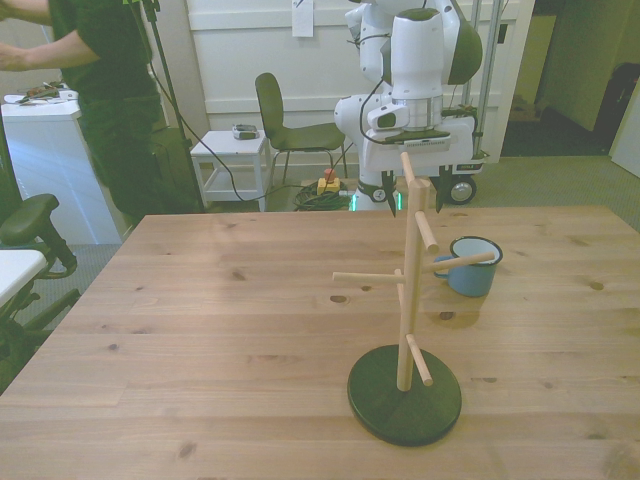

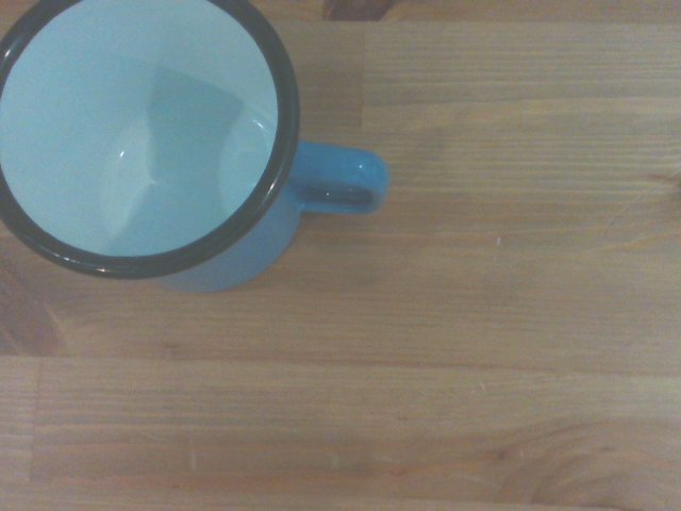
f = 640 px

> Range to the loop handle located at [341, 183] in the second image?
Approx. 202 millimetres
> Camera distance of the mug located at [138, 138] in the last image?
Approx. 245 millimetres
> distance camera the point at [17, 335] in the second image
Approx. 250 millimetres
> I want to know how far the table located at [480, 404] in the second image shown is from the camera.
Approx. 238 millimetres
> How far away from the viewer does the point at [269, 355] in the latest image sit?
Approx. 244 millimetres
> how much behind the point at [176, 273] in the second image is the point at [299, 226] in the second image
Approx. 75 millimetres
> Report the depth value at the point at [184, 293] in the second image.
Approx. 249 millimetres
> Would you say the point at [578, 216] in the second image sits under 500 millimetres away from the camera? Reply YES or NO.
YES
